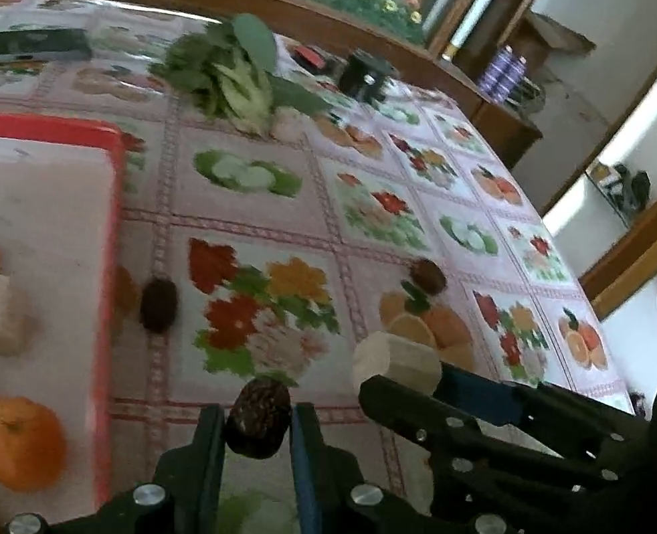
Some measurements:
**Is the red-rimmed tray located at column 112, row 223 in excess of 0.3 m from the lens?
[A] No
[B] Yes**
A

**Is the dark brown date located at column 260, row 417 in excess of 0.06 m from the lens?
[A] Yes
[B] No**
A

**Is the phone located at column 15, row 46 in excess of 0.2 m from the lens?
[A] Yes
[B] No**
A

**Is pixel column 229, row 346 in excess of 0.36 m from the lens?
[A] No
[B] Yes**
A

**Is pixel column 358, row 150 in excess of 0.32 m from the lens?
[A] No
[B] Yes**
B

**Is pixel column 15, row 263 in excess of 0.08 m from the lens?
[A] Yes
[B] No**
A

